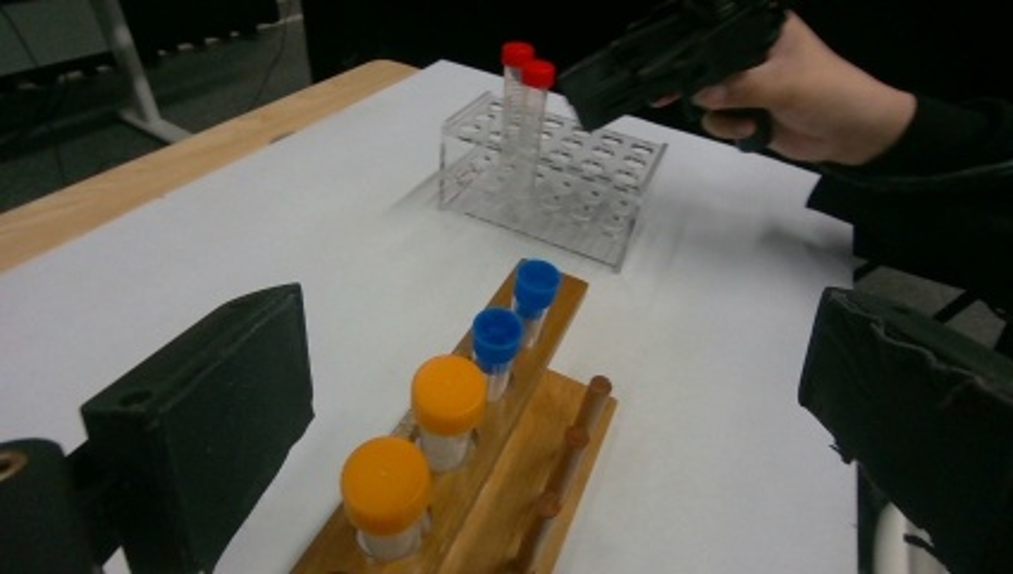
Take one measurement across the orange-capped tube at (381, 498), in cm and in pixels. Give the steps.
Actual span ≈ 1.9 cm
Edges: (344, 506), (428, 489)
Span in pixels = sqrt((428 - 344)^2 + (506 - 489)^2) = 86 px
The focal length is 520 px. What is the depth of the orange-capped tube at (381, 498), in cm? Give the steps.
Distance = focal length * actual span / span in pixels = 520 * 1.9 / 86 = 11.5 cm
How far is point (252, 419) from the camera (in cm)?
7.2
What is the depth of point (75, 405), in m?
0.261
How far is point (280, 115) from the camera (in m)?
0.552
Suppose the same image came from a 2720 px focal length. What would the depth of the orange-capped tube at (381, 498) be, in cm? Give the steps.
Distance = focal length * actual span / span in pixels = 2720 * 1.9 / 86 = 60.1 cm
